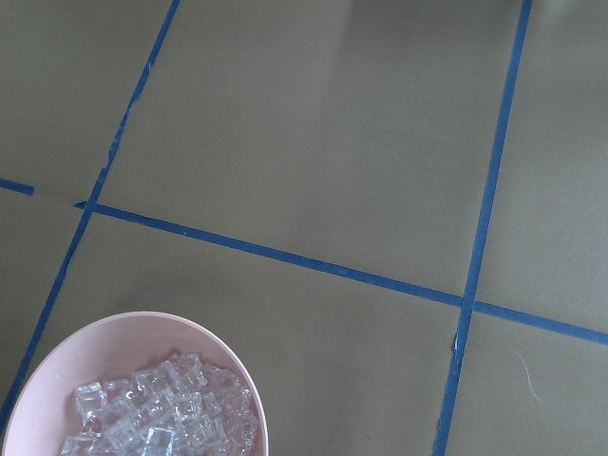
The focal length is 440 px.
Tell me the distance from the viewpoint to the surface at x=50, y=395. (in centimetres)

35.9 cm.

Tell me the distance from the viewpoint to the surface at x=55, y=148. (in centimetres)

49.9 cm.

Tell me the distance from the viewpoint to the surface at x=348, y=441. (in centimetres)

39.3 cm.

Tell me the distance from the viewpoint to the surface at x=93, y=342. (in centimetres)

36.1 cm.

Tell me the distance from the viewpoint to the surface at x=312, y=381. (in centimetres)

40.9 cm.

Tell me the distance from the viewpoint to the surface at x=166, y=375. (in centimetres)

38.5 cm.

